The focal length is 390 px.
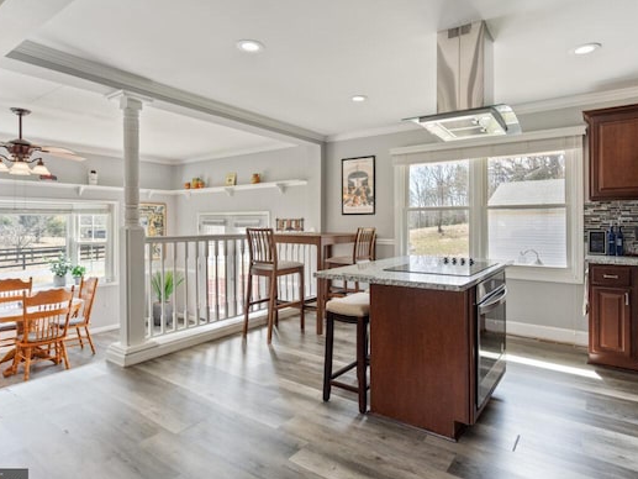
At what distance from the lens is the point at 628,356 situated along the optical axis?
2.96m

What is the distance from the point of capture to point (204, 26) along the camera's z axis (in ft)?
7.88

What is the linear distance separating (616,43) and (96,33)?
11.2 ft

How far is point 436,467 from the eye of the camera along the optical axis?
6.12ft

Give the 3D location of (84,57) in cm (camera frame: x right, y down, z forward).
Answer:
(-167, -131, 286)

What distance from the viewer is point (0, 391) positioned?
9.35 ft

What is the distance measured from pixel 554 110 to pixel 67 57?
415 centimetres

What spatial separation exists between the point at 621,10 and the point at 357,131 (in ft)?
10.2

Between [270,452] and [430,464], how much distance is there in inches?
31.4

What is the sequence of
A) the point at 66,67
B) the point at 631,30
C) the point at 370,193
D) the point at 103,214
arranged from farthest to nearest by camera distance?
the point at 103,214 > the point at 370,193 > the point at 66,67 > the point at 631,30

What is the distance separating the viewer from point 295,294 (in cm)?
553

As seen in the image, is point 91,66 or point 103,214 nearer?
point 91,66

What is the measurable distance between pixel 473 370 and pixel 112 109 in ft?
14.2

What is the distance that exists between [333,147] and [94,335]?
4.52 meters

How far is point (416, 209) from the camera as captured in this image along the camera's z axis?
458 cm

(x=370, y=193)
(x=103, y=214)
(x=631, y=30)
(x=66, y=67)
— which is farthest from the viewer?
(x=103, y=214)

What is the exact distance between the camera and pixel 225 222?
22.7 ft

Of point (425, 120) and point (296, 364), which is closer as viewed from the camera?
point (425, 120)

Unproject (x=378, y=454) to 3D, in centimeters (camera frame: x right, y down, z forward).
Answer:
(30, 109, 198)

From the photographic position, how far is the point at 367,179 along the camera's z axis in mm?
4962

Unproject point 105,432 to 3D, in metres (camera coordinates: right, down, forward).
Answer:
(-1.19, 1.08, 2.26)

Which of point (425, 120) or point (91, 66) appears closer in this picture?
point (425, 120)

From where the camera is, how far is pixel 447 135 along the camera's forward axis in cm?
278
